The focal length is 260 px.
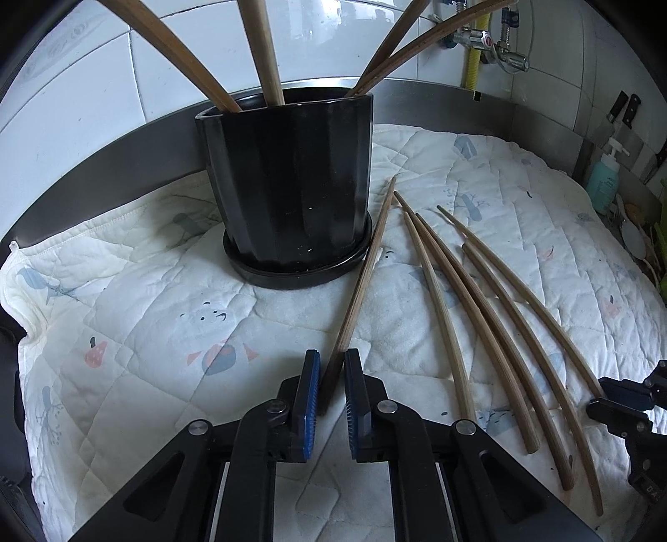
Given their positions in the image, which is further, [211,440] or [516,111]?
[516,111]

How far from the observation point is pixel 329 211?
137mm

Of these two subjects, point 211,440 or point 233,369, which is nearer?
point 211,440

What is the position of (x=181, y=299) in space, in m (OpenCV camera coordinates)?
(-0.108, 0.007, 0.159)

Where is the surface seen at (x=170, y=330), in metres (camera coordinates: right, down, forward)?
(-0.107, 0.027, 0.142)

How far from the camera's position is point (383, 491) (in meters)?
0.086

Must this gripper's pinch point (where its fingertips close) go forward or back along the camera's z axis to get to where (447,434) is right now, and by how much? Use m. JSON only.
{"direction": "back", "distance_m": 0.063}

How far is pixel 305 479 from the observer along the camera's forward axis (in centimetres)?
9.2

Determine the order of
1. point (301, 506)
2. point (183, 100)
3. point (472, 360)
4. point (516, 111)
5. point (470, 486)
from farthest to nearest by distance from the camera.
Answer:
1. point (516, 111)
2. point (183, 100)
3. point (472, 360)
4. point (301, 506)
5. point (470, 486)

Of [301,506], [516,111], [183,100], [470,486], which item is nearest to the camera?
[470,486]

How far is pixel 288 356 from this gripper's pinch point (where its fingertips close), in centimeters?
2.4

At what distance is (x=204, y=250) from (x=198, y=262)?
0.042 ft

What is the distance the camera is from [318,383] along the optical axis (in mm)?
112

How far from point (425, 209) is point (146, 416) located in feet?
0.881

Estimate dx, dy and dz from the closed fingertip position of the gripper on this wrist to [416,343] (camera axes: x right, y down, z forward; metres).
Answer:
(0.046, -0.005, 0.005)

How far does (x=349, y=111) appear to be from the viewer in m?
0.099

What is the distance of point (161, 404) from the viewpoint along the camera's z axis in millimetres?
111

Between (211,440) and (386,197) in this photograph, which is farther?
(386,197)

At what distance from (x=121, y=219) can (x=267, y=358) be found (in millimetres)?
184

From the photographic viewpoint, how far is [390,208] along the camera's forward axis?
0.221 m

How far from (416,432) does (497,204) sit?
0.880 ft

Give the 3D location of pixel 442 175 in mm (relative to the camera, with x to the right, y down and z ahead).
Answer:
(132, -138, 270)

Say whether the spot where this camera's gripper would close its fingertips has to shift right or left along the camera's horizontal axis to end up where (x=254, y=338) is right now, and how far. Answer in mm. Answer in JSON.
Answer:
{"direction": "left", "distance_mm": 45}

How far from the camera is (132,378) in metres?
0.119

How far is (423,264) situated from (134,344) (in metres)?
0.211

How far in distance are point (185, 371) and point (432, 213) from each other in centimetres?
23.0

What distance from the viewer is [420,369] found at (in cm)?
12.6
